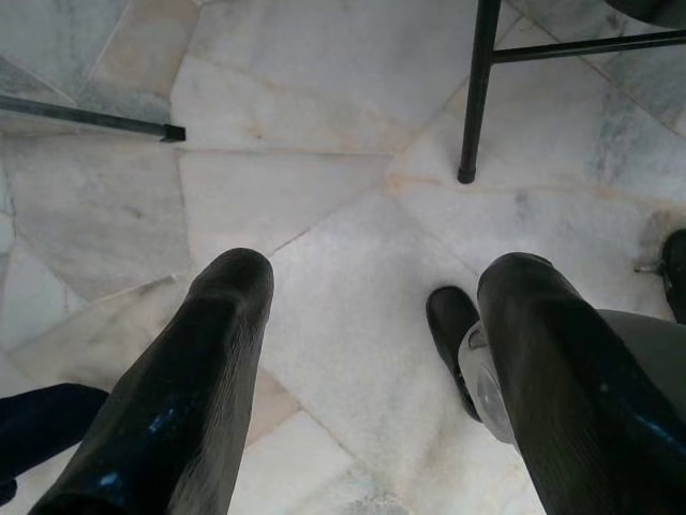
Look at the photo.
Tell me how far it is between the marble floor near 323,193 and the surface at 386,387. I need it in cm. Answer in a sentence.
Answer:
A string stretched from the marble floor near 323,193 to the surface at 386,387 would measure 29.2cm.
How much farther away does the marble floor near 323,193 sit than the surface at 528,335 (cm)? Answer in a sentence.
Answer:
The range offset of the marble floor near 323,193 beyond the surface at 528,335 is 54.8cm.
How far away does the surface at 197,230 sit from the point where this was shot (cm)? Answer in a sentence.
Answer:
The camera is separated from the surface at 197,230 by 65.4cm.
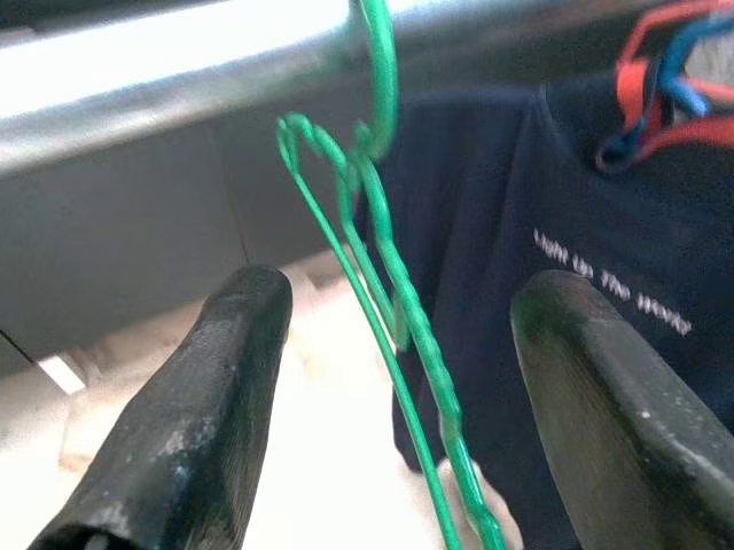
Tell me how far it is between the long silver metal rail near 172,80 and the surface at 563,316. I need it in cm. Answer in a sentence.
Answer:
A string stretched from the long silver metal rail near 172,80 to the surface at 563,316 would measure 9.6cm.
How far away does the surface at 642,266 sit from the point where this was shot (cm)? Answer in a sentence.
Answer:
The camera is separated from the surface at 642,266 by 28.3cm.
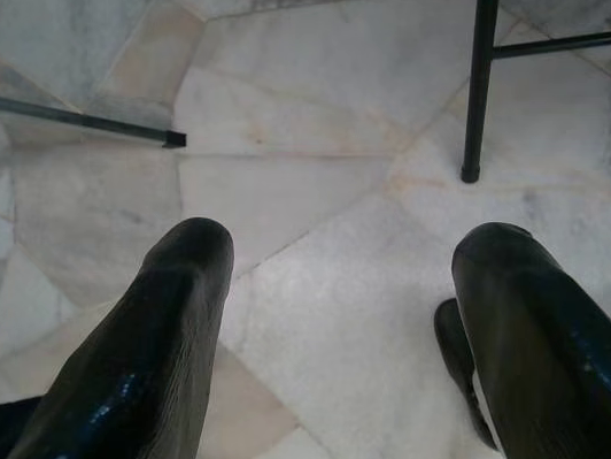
Tell me how far it is between the thin dark rod near 91,123 and the surface at 489,192. I need it in cm. Answer in a sentence.
Answer:
A string stretched from the thin dark rod near 91,123 to the surface at 489,192 would measure 53.8cm.
How far away does the thin dark rod near 91,123 sit from the point where this was shot (cm)? Answer in a sentence.
Answer:
The camera is separated from the thin dark rod near 91,123 by 61.4cm.
